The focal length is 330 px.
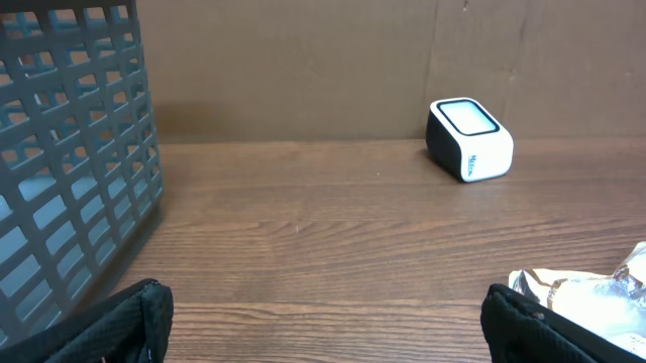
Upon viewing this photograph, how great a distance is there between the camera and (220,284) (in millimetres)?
320

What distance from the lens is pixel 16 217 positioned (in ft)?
0.667

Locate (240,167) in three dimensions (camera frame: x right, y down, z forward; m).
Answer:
(-0.137, -0.024, 0.536)

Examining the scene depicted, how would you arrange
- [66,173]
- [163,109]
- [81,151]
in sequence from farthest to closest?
[163,109], [81,151], [66,173]

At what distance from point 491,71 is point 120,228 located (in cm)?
59.1

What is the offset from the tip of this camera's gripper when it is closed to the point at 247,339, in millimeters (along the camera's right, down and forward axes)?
(-62, 96, 174)

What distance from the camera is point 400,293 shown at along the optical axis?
1.002ft

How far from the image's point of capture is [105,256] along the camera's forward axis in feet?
0.957

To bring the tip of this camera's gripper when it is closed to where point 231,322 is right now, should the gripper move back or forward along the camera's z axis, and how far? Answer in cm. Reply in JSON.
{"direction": "forward", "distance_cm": 18.8}

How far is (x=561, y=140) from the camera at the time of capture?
0.598m

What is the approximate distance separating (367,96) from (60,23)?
0.453 meters

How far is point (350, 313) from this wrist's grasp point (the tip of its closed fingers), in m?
0.212

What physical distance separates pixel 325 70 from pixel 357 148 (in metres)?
0.149

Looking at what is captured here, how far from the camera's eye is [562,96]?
22.63 inches

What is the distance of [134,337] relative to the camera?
8.2 cm

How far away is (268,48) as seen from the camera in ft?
1.851

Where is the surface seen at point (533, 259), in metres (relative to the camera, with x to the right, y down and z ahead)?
(0.217, 0.080, 0.338)

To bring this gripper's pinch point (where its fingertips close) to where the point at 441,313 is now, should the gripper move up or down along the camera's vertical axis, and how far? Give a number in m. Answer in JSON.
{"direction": "down", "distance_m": 0.081}

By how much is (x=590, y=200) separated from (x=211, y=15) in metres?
0.630

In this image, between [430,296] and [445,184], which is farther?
[445,184]

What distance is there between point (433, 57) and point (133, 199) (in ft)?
1.624

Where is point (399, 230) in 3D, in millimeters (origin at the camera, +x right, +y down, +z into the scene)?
(88, 56, 387)

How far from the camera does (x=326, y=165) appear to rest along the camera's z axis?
53.5 centimetres

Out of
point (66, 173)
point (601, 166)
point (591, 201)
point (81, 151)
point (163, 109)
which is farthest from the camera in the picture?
point (163, 109)

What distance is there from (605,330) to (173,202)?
478 mm

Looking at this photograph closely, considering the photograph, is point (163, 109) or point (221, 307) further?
point (163, 109)

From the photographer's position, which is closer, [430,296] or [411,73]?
[430,296]
